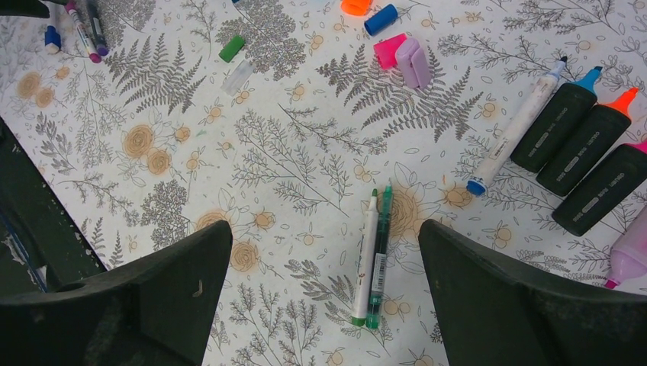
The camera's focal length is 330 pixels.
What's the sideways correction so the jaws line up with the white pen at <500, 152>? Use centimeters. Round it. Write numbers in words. fourteen centimetres to the right
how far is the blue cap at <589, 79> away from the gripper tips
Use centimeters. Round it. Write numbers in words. twenty-six centimetres
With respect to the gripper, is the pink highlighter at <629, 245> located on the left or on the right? right
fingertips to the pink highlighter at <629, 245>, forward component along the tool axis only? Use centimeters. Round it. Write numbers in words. three centimetres
